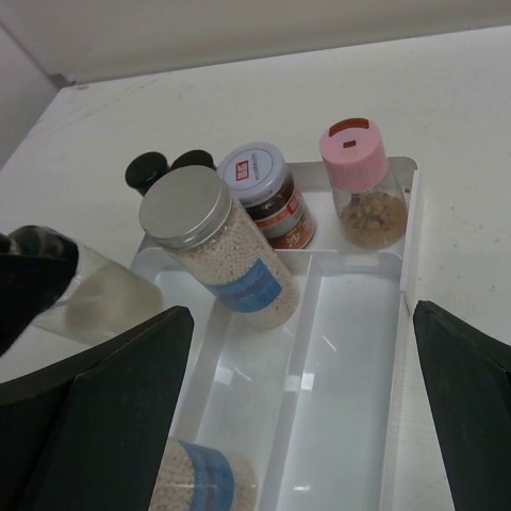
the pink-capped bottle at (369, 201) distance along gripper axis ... 166 mm
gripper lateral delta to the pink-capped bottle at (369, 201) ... Right 49 mm
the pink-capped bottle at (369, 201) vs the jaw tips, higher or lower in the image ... Higher
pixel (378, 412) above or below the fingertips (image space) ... Below
